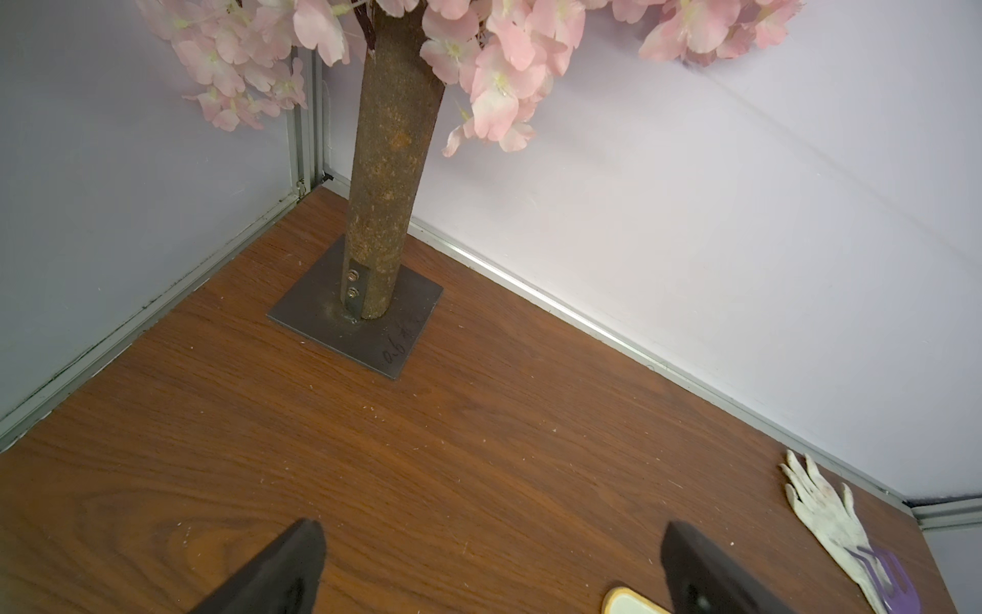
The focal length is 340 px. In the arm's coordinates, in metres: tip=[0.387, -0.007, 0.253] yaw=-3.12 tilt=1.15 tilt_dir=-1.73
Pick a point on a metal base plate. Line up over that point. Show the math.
Metal base plate: at (376, 344)
Going straight down, the gripper lands at: (382, 580)
Offset right in the image ≈ -0.043 m
Offset up in the image ≈ 0.199 m
Image right, in the arm's axes = (cos(yaw), sin(yaw)) = (cos(-3.12), sin(-3.12)) = (-1.000, -0.022)
Image up, in the arm's axes = (-sin(yaw), cos(yaw)) = (0.022, -1.000)
Move = offset right * image right + offset up * image up = -0.043 * (-1.000, -0.022) + 0.199 * (0.022, -1.000) = (0.047, -0.198) m
Goal = tip + move = (0.387, -0.007) + (0.047, -0.198) = (0.434, -0.205) m
Distance to move = sqrt(0.047^2 + (-0.198)^2) = 0.204 m
Lined up before the move (within 0.02 m)? 0.204 >= 0.02, so no
